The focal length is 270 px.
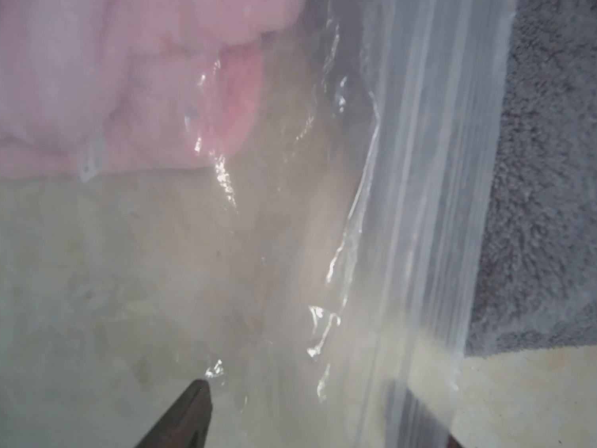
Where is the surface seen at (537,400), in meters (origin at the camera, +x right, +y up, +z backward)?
(0.129, -0.090, -0.148)

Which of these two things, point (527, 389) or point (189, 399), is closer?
point (189, 399)

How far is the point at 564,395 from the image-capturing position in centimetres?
14.9

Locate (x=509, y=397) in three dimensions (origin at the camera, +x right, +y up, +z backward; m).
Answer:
(0.114, -0.089, -0.148)

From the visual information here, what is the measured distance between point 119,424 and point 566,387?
0.24 meters

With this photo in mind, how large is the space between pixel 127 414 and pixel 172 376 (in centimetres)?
3.1

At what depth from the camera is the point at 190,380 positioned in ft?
0.47

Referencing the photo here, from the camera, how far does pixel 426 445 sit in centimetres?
6.7

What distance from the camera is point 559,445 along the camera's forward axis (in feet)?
0.48

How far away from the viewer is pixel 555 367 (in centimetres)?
15.1

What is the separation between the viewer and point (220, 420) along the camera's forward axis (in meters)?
0.14

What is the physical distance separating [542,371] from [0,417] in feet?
0.98

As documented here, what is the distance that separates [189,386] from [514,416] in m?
0.17

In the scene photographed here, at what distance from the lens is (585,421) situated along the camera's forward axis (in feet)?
0.48

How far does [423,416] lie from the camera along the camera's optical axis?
13.1 cm

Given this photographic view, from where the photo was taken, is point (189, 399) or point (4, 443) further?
point (4, 443)
